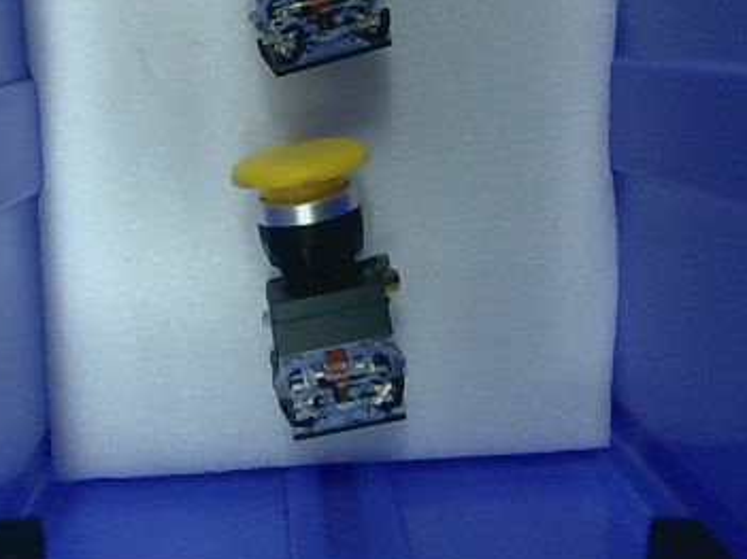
Prompt: Find the distance between the yellow cap and the camera. Answer in mm. Spell it out.
Response: Two hundred sixty-one millimetres.

Prompt: What does the yellow cap measure lengthwise (mm)? Spell it out.
Response: Thirty-six millimetres.

